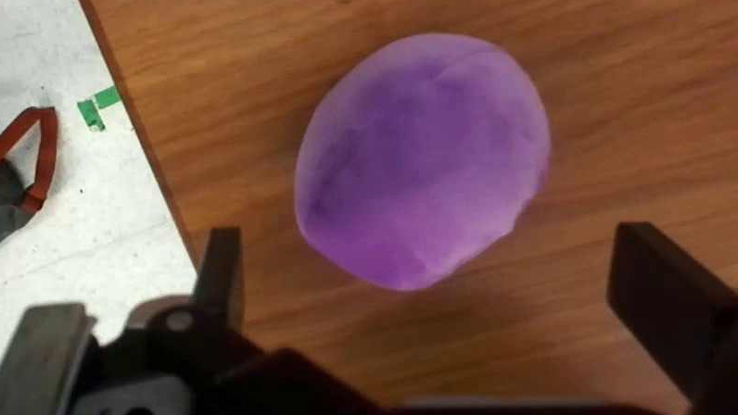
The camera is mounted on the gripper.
Q: Distance from the spot at (260, 108) to the table at (734, 75), in mm? Tell me briefly.
A: Straight line: 142 mm.
Q: What's the distance from my viewpoint to the spot at (260, 108), in mm? Tell me briefly.
A: Somewhere near 202 mm.
Q: I'm checking: the spot at (464, 47) further than 300 mm from the camera? Write 1 for yes and 0 for no.
A: 0
Q: At what distance from the camera does the spot at (232, 379) appear, in mm? Answer in a sentence.
A: The depth is 92 mm.
Q: Please give distance of the spot at (549, 219) from the spot at (464, 47). In mm, please. Tell me briefly.
A: Approximately 83 mm.
Q: Find the distance between the spot at (549, 219) and the camera. In mm, please. Tell me briefly.
A: Estimated at 224 mm.
Q: What's the difference between how far the spot at (171, 284) is and how far the table at (734, 75) is from the camera, in mm? Tell me briefly.
A: Just about 771 mm.
